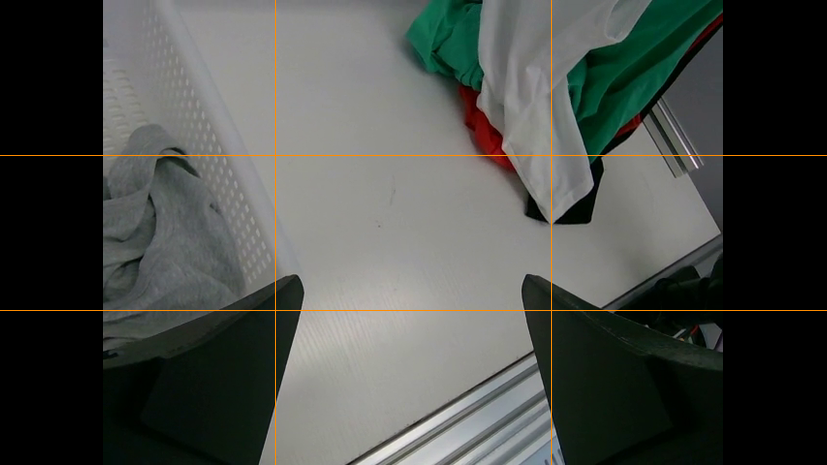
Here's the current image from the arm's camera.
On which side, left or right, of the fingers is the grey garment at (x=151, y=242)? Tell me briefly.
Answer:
Left.
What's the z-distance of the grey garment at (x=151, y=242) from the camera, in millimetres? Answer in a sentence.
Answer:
I'd say 275mm.
